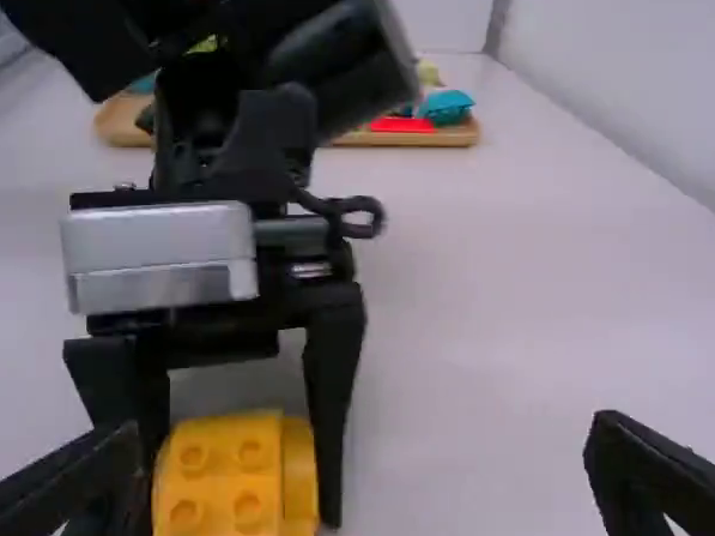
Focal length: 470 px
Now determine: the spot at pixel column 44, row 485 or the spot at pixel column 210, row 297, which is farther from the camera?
spot at pixel column 210, row 297
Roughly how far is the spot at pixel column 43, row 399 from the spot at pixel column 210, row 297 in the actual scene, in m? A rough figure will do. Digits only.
0.16
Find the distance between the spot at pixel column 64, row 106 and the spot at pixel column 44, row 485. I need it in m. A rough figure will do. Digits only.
0.53
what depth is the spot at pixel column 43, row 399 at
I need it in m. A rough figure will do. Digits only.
0.21
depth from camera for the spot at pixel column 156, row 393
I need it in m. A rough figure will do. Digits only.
0.18
